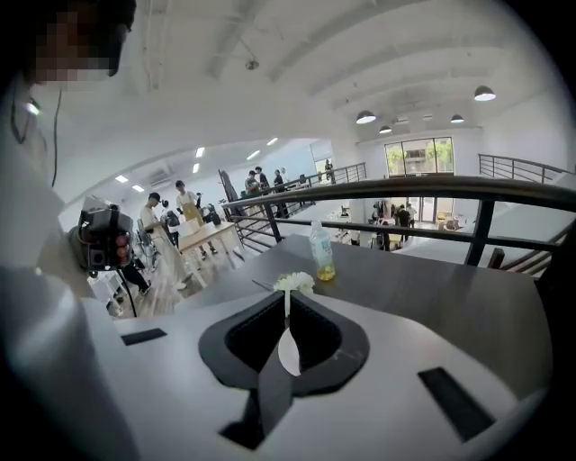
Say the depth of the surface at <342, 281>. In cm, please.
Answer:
~42.6 cm
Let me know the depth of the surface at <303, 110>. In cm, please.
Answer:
~317.8 cm
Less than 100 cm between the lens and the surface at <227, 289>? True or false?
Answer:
true
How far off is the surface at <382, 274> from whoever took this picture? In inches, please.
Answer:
~15.4 in
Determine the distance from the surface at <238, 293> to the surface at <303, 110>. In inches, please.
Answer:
~178.0 in
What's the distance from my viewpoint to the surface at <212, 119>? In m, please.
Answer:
~1.952 m
